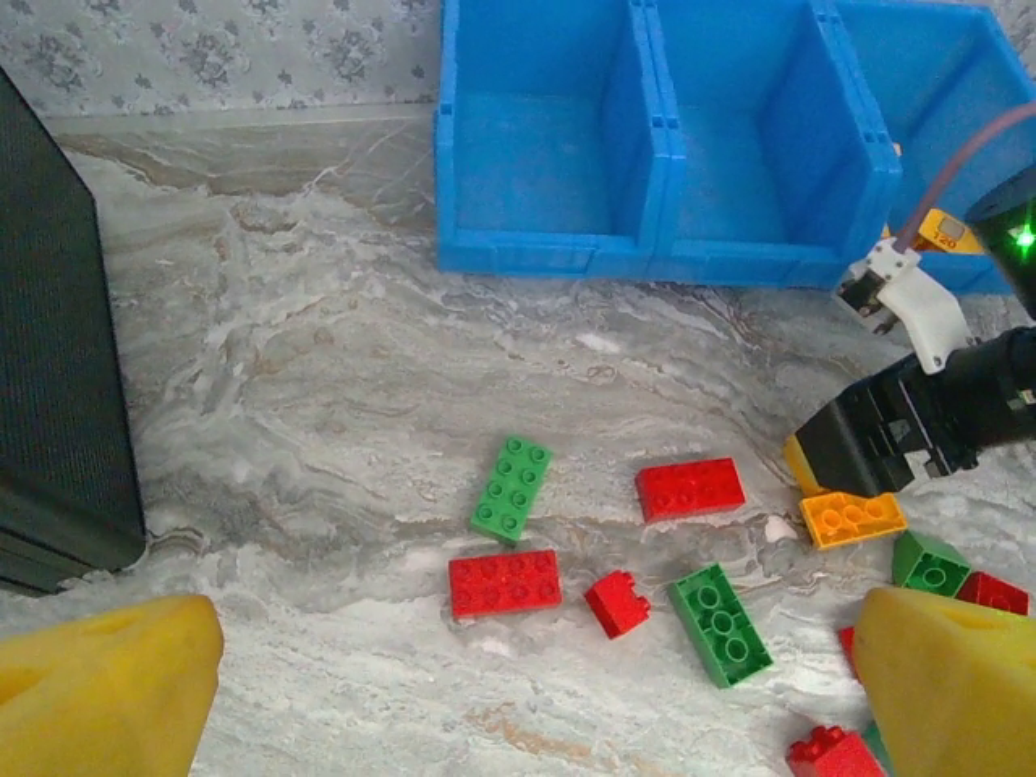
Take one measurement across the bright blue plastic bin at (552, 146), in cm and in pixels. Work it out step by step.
True span ~ 15.1 cm
Opposite edges: (436, 139), (666, 139)
Span in the image = 666 - 436 = 230 px
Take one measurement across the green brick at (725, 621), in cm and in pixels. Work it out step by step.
True span ~ 3.6 cm
Opposite edges: (692, 639), (745, 612)
Span in the image = sqrt((745 - 692)**2 + (639 - 612)**2) = 59 px
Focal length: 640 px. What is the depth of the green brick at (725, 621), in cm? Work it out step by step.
Depth = focal length * true span / span in the image = 640 * 3.6 / 59 = 39.1 cm
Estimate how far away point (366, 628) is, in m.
0.371
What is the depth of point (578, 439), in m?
0.439
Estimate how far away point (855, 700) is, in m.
0.377
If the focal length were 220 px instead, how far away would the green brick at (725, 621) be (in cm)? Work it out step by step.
Depth = focal length * true span / span in the image = 220 * 3.6 / 59 = 13.4 cm
